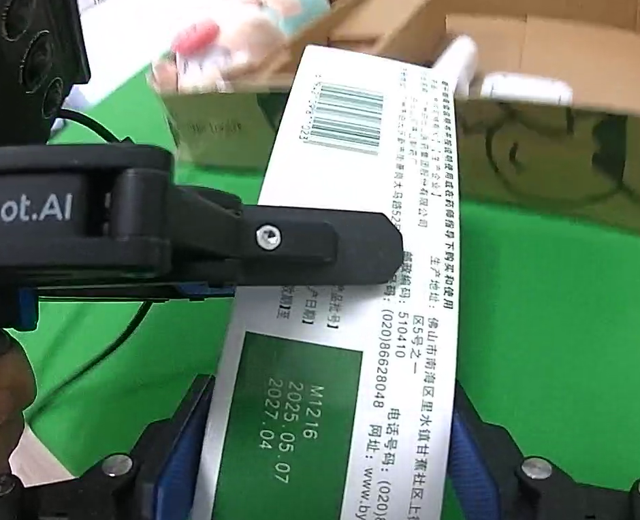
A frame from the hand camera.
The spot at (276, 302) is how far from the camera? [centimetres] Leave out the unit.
11.2
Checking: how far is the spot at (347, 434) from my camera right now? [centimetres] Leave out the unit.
10.1
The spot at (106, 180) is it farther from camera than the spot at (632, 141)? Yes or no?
No
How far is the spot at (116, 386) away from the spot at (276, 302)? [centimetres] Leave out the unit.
16.2
